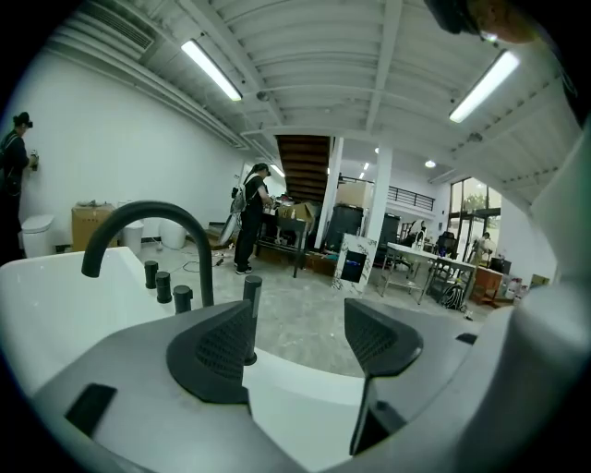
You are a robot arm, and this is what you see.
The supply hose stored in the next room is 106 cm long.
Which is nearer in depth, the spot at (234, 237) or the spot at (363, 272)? The spot at (363, 272)
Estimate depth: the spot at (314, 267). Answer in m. About 2.47 m
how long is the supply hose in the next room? 106 cm
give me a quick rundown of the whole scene It's a fisheye view of a white-walled workshop or showroom with a grey floor and strip lights on the ceiling. A white tub with black fittings is up close, with open gripper jaws in front of it. Farther back there are people in dark clothes, cluttered tables, cardboard boxes and a staircase.
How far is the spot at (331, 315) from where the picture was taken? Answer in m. About 1.30 m
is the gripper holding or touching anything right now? No, the jaws are open with nothing between them.
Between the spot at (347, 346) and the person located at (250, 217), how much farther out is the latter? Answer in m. About 0.81 m
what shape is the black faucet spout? A curved, upside-down U
